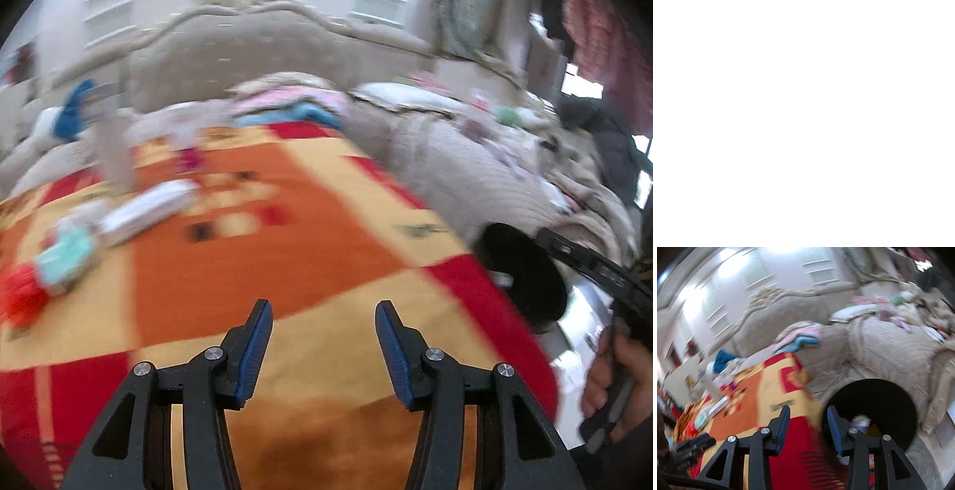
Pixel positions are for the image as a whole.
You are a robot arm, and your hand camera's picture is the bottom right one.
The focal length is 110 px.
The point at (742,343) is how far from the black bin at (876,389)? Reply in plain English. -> Straight-line distance, the black bin at (876,389) to the point at (742,343): 181.1 cm.
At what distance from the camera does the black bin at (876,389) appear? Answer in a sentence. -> The black bin at (876,389) lies at roughly 23.8 cm from the camera.
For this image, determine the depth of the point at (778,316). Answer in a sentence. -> The estimated depth of the point at (778,316) from the camera is 136.4 cm.
